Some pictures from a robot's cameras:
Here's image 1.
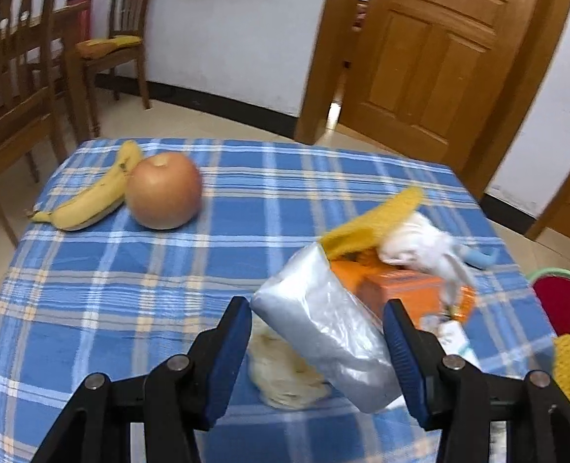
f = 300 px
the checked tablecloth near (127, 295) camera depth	0.213 m.
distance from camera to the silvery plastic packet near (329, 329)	0.105 m.
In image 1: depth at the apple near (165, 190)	0.230 m.
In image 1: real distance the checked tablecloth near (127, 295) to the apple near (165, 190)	0.089 m.
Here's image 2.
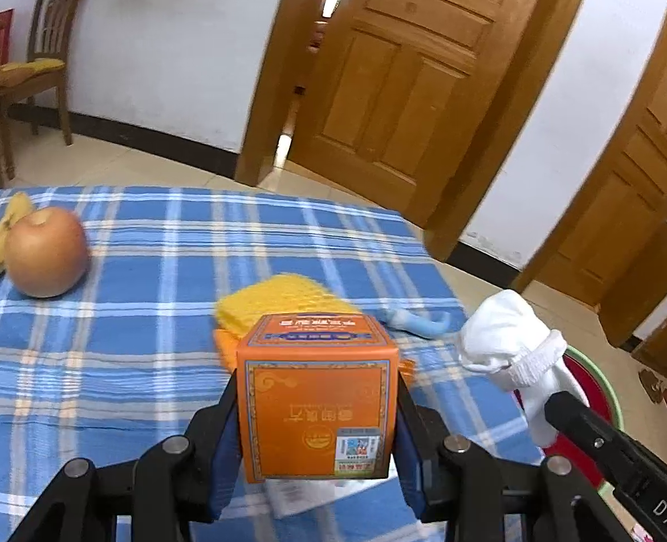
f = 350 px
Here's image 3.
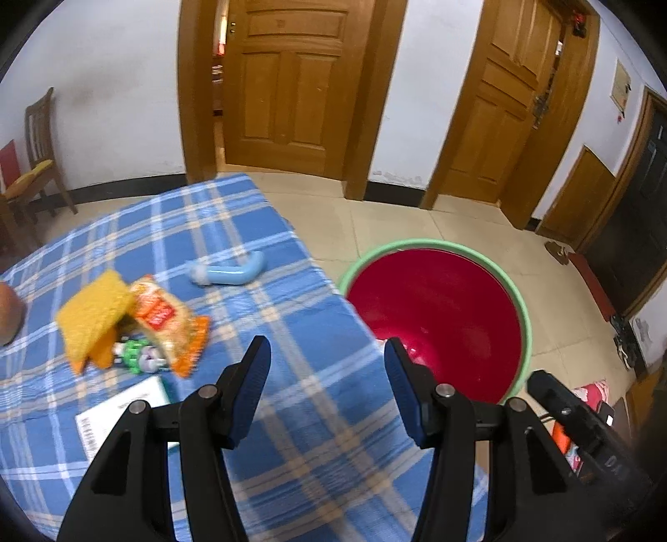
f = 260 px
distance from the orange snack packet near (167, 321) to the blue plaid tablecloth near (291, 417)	0.114 m.
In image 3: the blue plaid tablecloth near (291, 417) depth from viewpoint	0.153 m.
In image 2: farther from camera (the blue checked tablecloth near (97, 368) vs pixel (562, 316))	Pixel (562, 316).
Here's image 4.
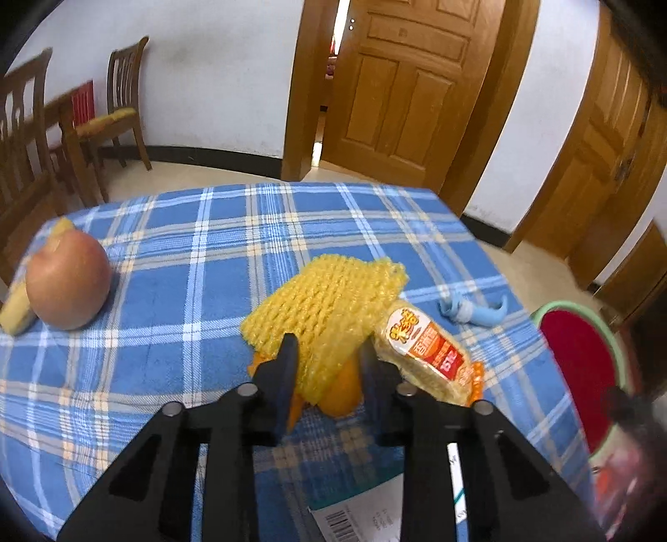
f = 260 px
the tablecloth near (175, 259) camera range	0.179 m.
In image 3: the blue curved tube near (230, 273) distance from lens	0.210 m.
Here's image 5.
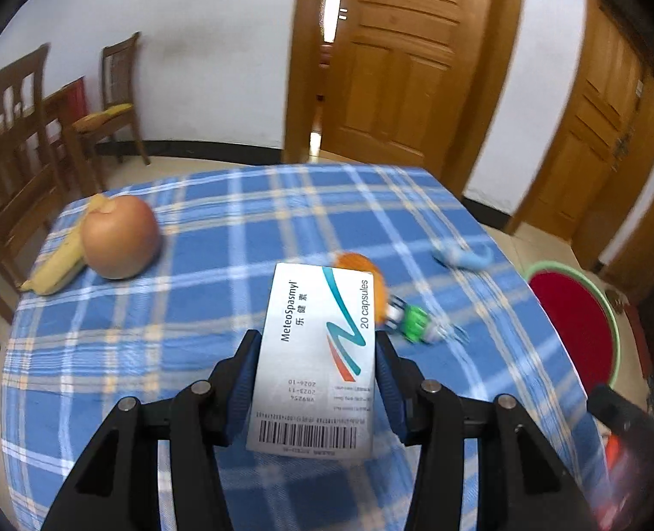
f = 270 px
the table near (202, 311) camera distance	0.174 m.
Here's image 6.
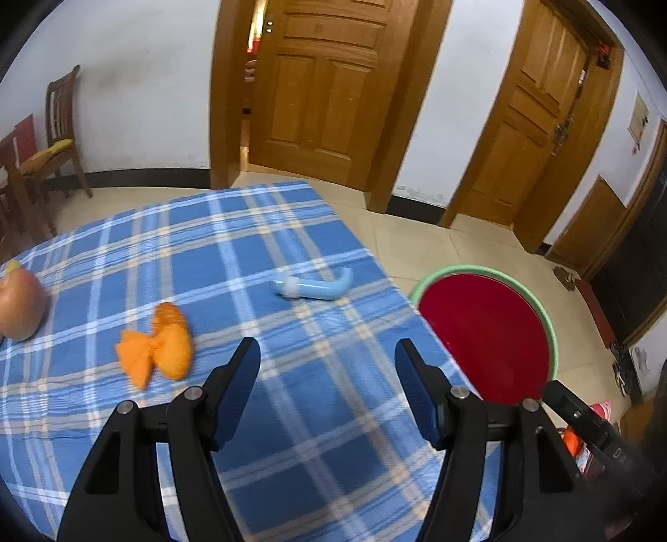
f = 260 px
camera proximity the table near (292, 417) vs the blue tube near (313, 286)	The table.
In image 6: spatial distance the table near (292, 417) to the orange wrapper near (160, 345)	0.105 m.
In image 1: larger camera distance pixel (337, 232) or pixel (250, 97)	Pixel (250, 97).
